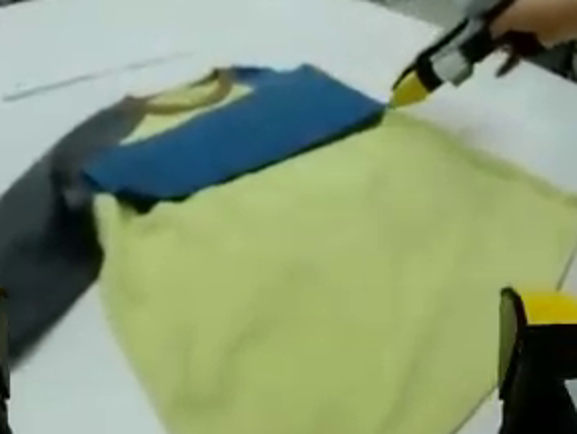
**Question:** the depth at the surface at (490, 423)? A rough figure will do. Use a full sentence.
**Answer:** Relative to the camera, the surface at (490, 423) sits at a depth of 198 mm.

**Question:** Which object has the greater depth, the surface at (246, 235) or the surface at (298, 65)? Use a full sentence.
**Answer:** In terms of distance to the camera, between the surface at (246, 235) and the surface at (298, 65) the larger belongs to the surface at (298, 65).

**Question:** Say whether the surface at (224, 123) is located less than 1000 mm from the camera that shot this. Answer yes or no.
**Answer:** yes

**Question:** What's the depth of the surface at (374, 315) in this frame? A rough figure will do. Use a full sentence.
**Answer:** The camera is separated from the surface at (374, 315) by 257 mm.

